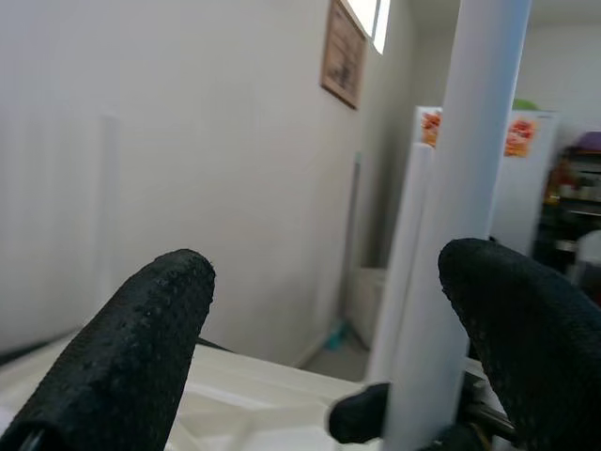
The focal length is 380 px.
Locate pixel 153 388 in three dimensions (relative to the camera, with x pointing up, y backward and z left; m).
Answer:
(-0.027, -0.064, 0.025)

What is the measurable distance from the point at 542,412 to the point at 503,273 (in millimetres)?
26

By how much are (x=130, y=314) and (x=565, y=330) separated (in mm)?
74

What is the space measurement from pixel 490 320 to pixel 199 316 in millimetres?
64

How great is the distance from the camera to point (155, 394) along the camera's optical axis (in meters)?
0.06

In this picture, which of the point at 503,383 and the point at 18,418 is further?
the point at 503,383

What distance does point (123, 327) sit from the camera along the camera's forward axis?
6.4 cm

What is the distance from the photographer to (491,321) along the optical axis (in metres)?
0.08

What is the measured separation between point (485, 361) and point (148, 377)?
6.8cm

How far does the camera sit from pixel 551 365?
0.07m

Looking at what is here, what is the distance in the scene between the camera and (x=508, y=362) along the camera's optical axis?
75 mm

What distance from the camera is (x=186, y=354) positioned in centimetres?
7.6

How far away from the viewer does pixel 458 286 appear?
0.298 ft

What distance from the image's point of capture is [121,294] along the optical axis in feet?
0.24

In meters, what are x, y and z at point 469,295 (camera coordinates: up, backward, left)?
(-0.016, -0.088, -0.038)

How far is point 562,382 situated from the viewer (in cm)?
6.3

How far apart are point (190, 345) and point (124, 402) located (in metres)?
0.02

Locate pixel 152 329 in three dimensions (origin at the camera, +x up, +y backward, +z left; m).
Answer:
(-0.018, -0.066, 0.026)
